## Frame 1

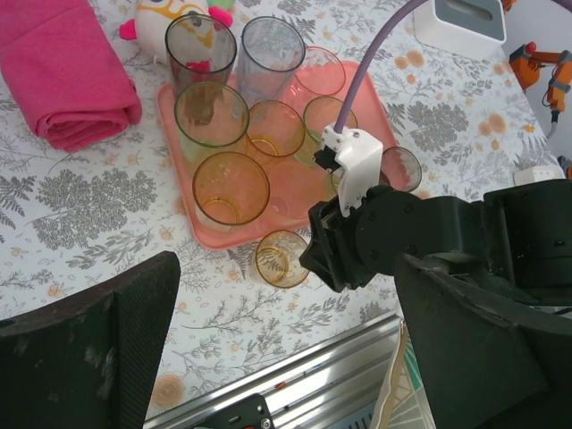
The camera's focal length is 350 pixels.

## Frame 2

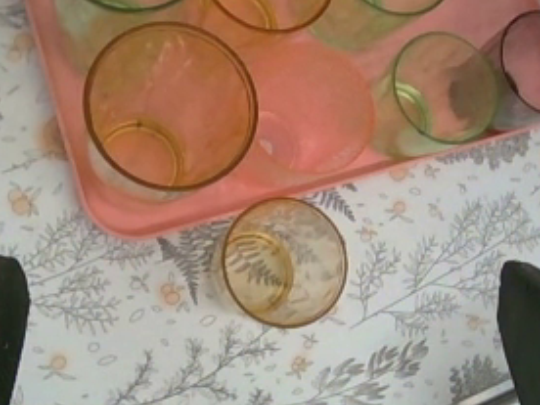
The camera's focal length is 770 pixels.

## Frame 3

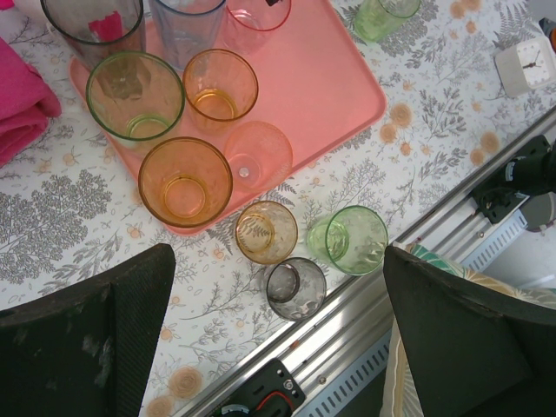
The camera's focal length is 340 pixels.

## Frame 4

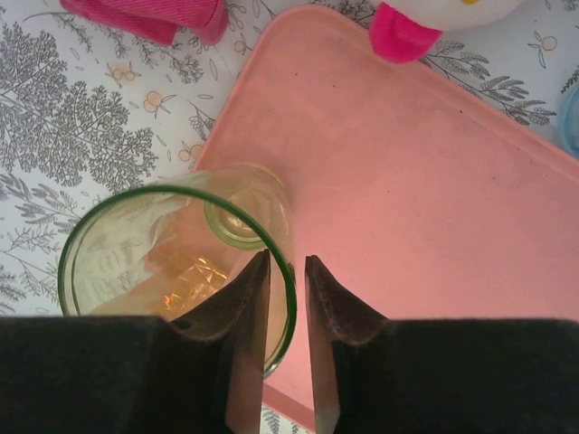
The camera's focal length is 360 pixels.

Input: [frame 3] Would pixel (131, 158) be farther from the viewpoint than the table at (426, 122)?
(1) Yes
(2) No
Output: (2) No
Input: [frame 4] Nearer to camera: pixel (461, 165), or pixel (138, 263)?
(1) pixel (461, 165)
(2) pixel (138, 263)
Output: (2) pixel (138, 263)
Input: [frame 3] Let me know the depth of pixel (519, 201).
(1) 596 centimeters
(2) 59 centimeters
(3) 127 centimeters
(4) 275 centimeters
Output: (2) 59 centimeters
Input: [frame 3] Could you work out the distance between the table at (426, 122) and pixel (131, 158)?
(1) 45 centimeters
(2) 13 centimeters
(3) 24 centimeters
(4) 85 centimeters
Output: (1) 45 centimeters
